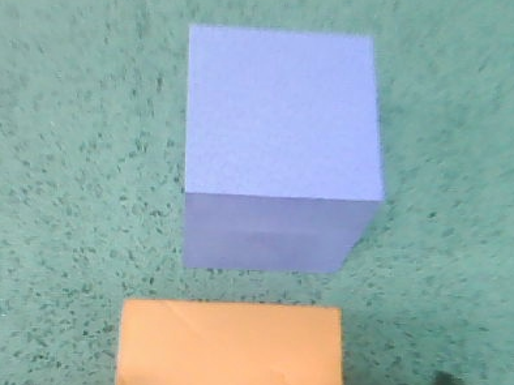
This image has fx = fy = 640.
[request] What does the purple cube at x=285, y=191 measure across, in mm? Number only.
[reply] 60
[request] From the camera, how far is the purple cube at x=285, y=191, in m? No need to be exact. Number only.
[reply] 0.19
